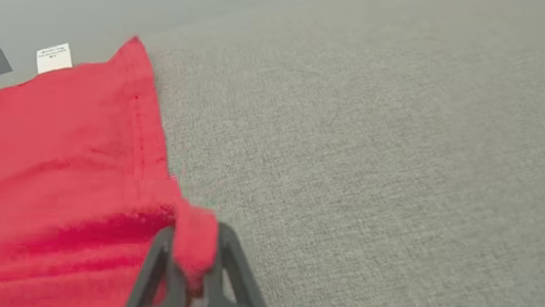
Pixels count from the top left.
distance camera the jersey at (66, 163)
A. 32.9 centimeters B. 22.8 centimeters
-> B
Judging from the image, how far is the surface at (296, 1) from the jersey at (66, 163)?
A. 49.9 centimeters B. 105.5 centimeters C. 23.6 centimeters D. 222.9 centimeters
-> C
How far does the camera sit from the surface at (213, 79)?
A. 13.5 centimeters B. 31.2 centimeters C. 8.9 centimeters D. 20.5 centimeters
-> B
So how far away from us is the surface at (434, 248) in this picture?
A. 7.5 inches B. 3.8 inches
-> A
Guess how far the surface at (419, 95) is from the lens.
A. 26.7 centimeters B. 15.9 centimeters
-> A
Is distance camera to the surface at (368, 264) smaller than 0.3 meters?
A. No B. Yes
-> B
